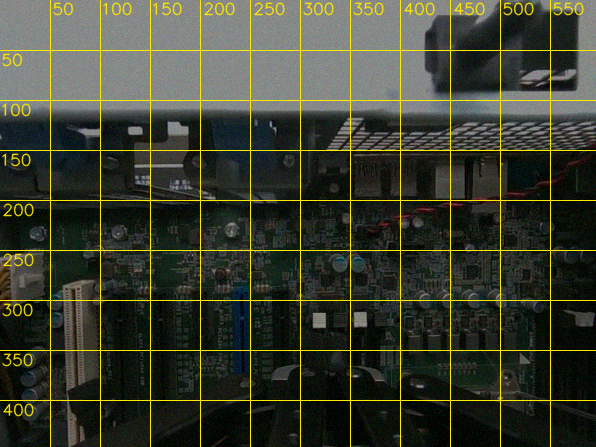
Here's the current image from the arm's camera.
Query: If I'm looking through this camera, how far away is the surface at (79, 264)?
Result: Approx. 7.6 inches
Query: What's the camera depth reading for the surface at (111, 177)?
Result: Approx. 3.3 inches
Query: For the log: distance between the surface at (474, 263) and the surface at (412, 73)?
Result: Approx. 7.1 inches
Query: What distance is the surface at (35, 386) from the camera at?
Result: Approx. 7.5 inches
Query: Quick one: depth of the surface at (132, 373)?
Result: Approx. 7.6 inches
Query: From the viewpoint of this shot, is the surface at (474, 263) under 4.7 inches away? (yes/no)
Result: No
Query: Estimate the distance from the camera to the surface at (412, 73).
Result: Approx. 1.8 inches
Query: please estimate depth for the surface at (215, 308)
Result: Approx. 7.8 inches
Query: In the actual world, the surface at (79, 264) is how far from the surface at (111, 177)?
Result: Approx. 5.3 inches
